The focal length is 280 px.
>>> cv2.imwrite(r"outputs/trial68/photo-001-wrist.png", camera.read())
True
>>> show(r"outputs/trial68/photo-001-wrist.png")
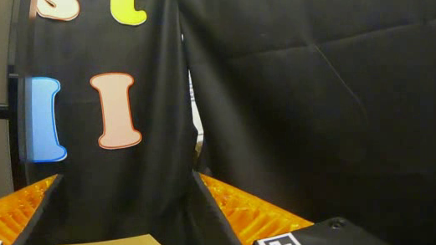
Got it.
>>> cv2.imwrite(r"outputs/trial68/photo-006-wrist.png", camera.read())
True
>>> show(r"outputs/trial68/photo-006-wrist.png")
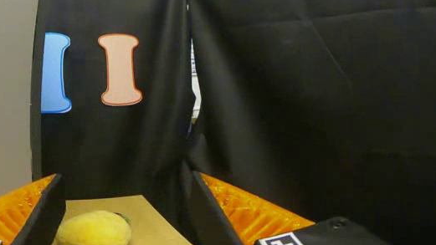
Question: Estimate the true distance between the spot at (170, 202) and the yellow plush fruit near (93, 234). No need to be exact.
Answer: 604 mm

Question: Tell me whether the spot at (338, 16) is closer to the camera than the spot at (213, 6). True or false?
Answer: True

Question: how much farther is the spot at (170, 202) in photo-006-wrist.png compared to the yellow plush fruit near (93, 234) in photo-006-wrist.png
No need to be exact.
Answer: 594 mm

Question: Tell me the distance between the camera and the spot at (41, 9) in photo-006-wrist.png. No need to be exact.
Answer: 282 mm

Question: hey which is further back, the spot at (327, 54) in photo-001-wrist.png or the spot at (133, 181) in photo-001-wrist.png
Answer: The spot at (133, 181) in photo-001-wrist.png

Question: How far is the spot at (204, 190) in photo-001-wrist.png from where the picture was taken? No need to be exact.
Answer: 143 mm

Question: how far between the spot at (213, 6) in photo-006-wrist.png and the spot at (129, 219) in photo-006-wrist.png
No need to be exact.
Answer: 919 mm

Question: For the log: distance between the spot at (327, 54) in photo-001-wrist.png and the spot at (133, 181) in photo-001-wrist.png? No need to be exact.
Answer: 774 mm

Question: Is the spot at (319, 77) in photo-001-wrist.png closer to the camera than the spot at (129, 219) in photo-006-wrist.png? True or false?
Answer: True

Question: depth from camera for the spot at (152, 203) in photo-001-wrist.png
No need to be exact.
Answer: 960 mm

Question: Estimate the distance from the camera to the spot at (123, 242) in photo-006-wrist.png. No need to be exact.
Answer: 567 mm

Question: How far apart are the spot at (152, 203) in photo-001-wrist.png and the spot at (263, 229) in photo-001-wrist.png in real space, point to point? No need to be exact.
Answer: 936 mm

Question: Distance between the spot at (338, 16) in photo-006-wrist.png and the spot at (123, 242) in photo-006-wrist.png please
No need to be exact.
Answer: 841 mm

